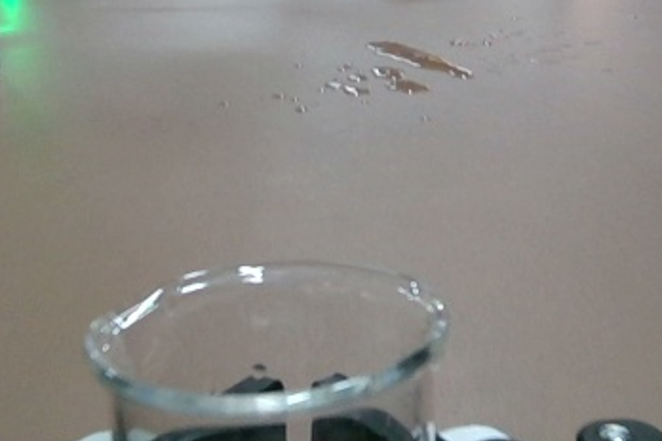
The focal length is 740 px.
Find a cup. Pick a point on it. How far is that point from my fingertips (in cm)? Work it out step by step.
Where the fingertips would meet: pixel (303, 384), depth ~ 16.4 cm
Cup: pixel (274, 436), depth ~ 9.9 cm
Ahead = object depth - fingertip depth = 9.9 - 16.4 = -6.5 cm
Right of the fingertips ~ 0.0 cm
Down from the fingertips ~ -1.7 cm
Total distance = sqrt(ahead**2 + right**2 + down**2) = sqrt((-6.5)**2 + 0.0**2 + (-1.7)**2) = 6.7 cm
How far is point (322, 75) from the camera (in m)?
0.589
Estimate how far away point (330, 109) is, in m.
0.510
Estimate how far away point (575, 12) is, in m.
0.851
